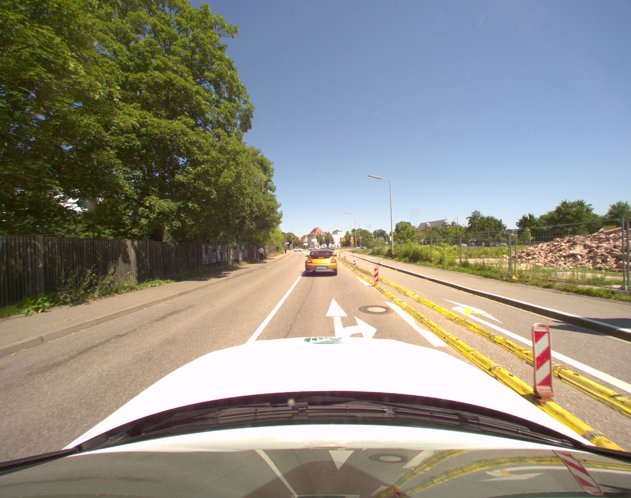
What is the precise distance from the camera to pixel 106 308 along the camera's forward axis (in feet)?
21.3

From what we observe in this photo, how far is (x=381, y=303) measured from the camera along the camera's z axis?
6.54m

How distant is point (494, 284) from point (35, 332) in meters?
12.6

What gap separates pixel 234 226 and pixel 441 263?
514 inches

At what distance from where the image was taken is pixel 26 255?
6336mm

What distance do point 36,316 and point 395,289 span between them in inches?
398

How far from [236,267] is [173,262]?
7.31m

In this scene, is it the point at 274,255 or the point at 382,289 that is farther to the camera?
the point at 274,255

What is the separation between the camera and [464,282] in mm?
9344

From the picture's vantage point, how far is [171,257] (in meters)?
12.3

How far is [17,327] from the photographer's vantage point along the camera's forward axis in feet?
16.3

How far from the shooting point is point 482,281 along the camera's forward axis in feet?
31.3

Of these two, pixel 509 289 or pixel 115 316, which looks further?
pixel 509 289

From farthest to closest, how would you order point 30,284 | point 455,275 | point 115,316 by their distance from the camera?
point 455,275
point 30,284
point 115,316

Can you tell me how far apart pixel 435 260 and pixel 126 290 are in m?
16.7

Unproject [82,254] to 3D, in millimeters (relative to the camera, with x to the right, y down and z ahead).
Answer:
(-7803, 213, 7775)

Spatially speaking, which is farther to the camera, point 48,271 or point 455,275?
point 455,275

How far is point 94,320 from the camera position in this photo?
534 centimetres

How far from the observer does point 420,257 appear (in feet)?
60.8

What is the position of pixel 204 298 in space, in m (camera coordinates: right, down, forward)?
(-3.95, 1.71, 8.09)

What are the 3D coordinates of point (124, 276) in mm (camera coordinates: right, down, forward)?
(-7786, 1143, 9413)

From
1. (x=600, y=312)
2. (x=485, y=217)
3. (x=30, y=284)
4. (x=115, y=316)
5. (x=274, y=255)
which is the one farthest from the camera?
(x=485, y=217)

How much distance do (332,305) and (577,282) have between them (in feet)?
27.8
